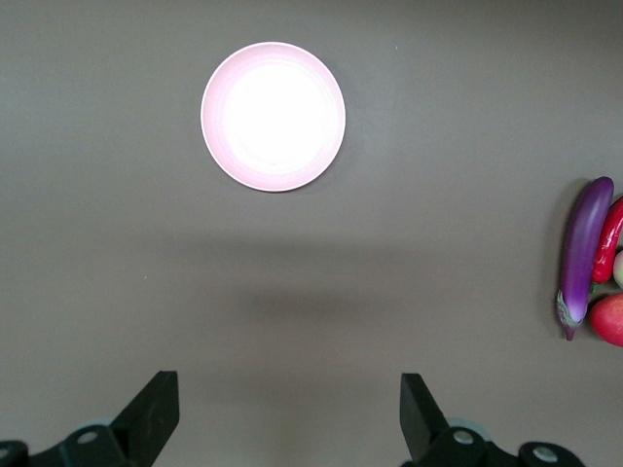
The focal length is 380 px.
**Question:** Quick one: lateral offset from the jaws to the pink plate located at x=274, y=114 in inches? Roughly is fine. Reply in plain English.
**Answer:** I'd say 2 inches to the left.

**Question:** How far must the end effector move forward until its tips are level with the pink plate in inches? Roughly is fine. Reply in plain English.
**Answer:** 15 inches forward.

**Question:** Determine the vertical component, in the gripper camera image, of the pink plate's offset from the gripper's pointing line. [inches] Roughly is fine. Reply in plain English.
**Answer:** Go 8 inches up.

